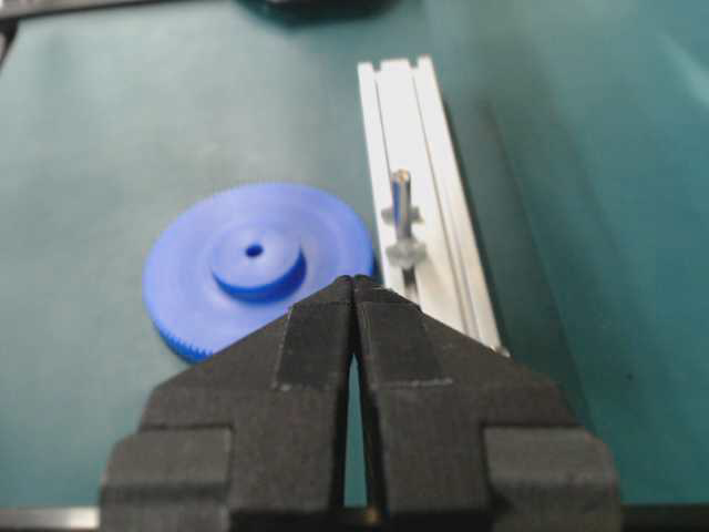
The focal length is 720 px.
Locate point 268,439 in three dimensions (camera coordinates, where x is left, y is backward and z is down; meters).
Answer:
(0.009, -0.081, 0.019)

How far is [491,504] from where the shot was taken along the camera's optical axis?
76mm

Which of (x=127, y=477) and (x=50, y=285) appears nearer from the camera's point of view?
(x=127, y=477)

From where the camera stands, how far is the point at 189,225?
1.510 ft

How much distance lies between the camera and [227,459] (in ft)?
0.257

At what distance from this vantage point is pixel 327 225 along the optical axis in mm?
451

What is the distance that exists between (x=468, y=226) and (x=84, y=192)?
275mm

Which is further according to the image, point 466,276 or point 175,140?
point 175,140

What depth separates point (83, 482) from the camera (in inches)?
14.73

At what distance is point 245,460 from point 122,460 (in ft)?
0.044

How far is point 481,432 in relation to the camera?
0.082 m

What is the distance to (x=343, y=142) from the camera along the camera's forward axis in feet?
1.705

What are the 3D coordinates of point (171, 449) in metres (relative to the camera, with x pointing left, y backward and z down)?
(0.020, -0.079, 0.019)

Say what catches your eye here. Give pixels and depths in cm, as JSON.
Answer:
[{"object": "gear", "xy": [256, 266], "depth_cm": 42.5}]

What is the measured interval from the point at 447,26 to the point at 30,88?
35.3cm

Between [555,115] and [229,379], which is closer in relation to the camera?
[229,379]

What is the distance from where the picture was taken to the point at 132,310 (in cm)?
44.2

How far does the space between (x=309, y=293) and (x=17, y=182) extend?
25.7cm
